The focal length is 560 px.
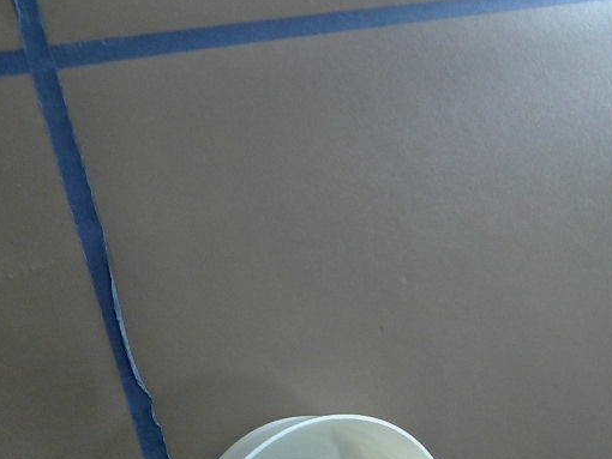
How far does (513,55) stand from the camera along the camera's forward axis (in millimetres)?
329

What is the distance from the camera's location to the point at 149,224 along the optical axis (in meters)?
0.237

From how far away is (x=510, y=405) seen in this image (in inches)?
12.20

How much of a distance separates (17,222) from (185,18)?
113 millimetres

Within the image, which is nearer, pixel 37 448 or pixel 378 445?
pixel 37 448

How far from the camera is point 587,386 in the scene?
1.098 ft

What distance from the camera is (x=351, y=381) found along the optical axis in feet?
0.887

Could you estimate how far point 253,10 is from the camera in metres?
0.265

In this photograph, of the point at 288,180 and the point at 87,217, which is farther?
the point at 288,180

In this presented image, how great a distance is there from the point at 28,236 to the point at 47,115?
0.049m

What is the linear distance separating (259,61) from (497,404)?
0.725ft

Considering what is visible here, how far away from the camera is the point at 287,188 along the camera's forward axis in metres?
0.265

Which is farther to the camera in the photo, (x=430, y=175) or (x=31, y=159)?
(x=430, y=175)

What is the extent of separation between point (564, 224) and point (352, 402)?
0.563 ft

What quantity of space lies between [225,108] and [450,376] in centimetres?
18.0

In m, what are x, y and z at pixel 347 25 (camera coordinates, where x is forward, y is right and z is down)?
(0.285, 0.021, -0.102)

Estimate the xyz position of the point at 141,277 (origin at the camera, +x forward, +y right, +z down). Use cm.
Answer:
(23.4, -7.0, 2.0)

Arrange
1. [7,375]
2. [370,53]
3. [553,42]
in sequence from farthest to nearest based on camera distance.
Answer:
[553,42]
[370,53]
[7,375]

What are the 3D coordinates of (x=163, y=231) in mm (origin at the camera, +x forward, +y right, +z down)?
(240, -61, 1)

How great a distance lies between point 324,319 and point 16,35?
0.178 metres

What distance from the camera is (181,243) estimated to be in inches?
9.54

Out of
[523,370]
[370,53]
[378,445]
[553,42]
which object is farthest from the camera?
[553,42]

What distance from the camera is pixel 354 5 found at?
0.943 feet
